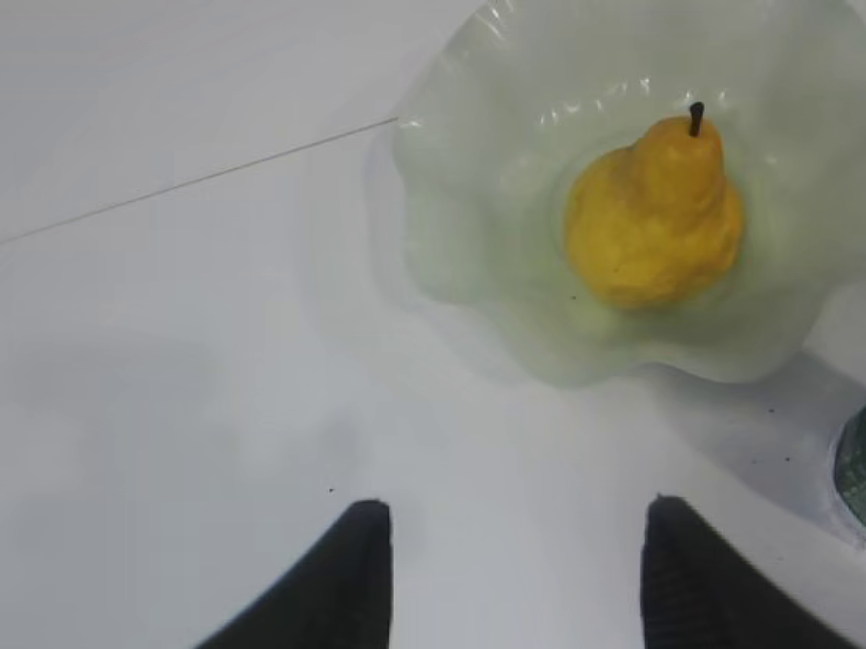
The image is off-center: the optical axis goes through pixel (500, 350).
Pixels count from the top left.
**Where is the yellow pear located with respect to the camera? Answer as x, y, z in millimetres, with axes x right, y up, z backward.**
60, 54, -298

